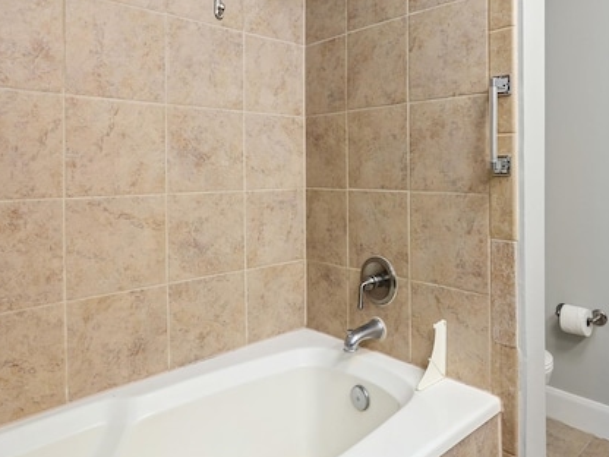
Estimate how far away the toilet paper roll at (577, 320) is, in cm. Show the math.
Opposite edges: (557, 316), (591, 316)
Real span ≈ 14.2 cm
Apparent span = 591 - 557 = 34 px
Focal length ≈ 470 px
Distance from the camera = focal length * real span / apparent span = 470 * 14.2 / 34 = 196.3 cm
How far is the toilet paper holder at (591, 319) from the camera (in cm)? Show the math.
Opposite edges: (554, 310), (608, 319)
Real span ≈ 22.3 cm
Apparent span = sqrt((608 - 554)^2 + (319 - 310)^2) = 55 px
Distance from the camera = focal length * real span / apparent span = 470 * 22.3 / 55 = 190.6 cm
